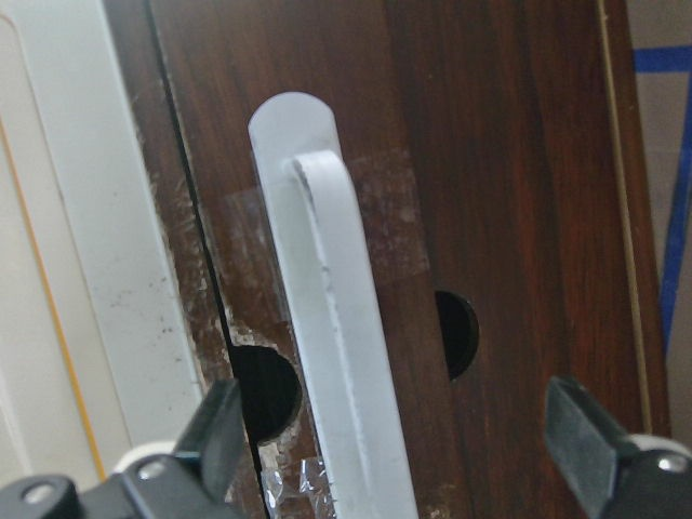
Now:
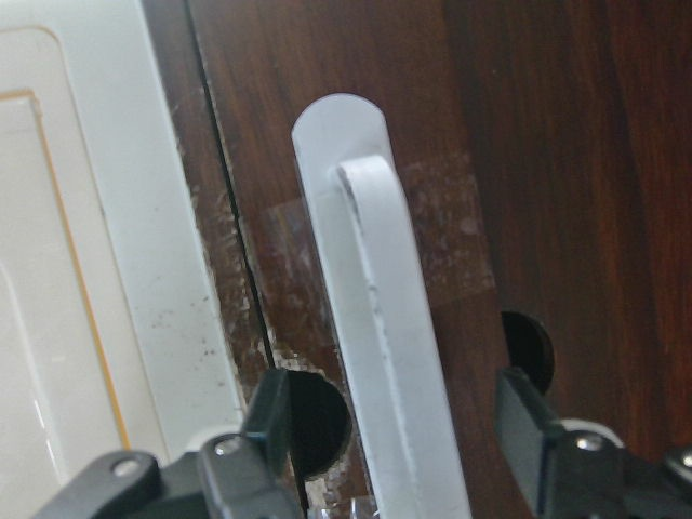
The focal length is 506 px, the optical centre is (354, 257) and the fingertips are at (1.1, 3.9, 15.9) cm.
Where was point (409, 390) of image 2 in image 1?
[356, 359]
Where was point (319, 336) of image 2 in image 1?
[273, 313]
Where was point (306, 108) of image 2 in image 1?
[262, 104]
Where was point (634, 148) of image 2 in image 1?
[548, 150]
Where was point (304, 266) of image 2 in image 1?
[259, 249]
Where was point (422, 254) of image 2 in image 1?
[367, 240]
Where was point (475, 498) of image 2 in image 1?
[411, 456]
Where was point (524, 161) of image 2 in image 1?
[456, 158]
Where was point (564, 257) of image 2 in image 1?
[489, 244]
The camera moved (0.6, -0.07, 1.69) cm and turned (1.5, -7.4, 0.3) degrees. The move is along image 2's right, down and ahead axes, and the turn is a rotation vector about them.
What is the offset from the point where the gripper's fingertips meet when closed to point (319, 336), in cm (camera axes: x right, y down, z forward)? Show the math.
Same point in image 1: (273, 313)
Lens distortion: small
Without the rotation = (273, 313) rotated by (-1.5, 7.4, -0.3) degrees = (339, 326)
Parallax in x = 339 - 319 = 20 px
Pixels from centre = 339 - 354 = -15 px
Depth = (focal length * move right - pixels from centre * move ahead) / parallax = (506 * 0.6 - (-15) * 1.69) / 20 = (303.6 - (-25.35)) / 20 = 328.95 / 20 = 16.4 cm
Right of the camera = (x - centre x) * depth / focal length = (319 - 354) * 16.4 / 506 = -1.1 cm
Down from the camera = (y - centre y) * depth / focal length = (336 - 257) * 16.4 / 506 = 2.6 cm
From the fingertips = (right, down, depth) - fingertips = (-1.1, 2.6, 16.4) - (1.1, 3.9, 15.9) = (-2.2, -1.3, 0.5) cm
Is that point where the fingertips would close? maybe
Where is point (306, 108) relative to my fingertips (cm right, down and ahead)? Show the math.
Same point in image 1: (262, 104)
Lens distortion: small
Without the rotation = (262, 104) rotated by (-1.5, 7.4, -0.3) degrees = (328, 121)
Parallax in x = 328 - 306 = 22 px
Pixels from centre = 328 - 354 = -26 px
Depth = (focal length * move right - pixels from centre * move ahead) / parallax = (506 * 0.6 - (-26) * 1.69) / 22 = (303.6 - (-43.94)) / 22 = 347.54 / 22 = 15.8 cm
Right of the camera = (x - centre x) * depth / focal length = (306 - 354) * 15.8 / 506 = -1.5 cm
Down from the camera = (y - centre y) * depth / focal length = (108 - 257) * 15.8 / 506 = -4.7 cm
From the fingertips = (right, down, depth) - fingertips = (-1.5, -4.7, 15.8) - (1.1, 3.9, 15.9) = (-2.6, -8.6, -0.1) cm
Is that point where the fingertips would close? no
